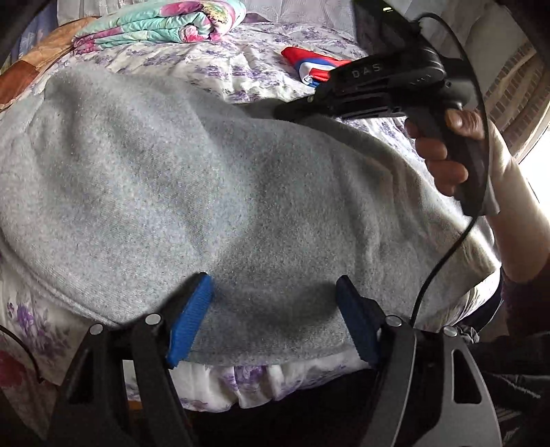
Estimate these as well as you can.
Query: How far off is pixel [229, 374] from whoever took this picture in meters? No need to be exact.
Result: 0.10
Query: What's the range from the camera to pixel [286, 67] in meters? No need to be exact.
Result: 0.35
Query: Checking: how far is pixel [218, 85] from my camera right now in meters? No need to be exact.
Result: 0.22
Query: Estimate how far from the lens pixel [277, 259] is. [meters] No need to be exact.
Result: 0.12
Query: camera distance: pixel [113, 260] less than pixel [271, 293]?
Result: yes
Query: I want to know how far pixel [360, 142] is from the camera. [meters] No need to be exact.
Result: 0.17
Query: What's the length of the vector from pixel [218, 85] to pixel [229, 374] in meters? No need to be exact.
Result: 0.29
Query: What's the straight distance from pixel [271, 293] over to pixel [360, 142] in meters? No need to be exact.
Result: 0.15
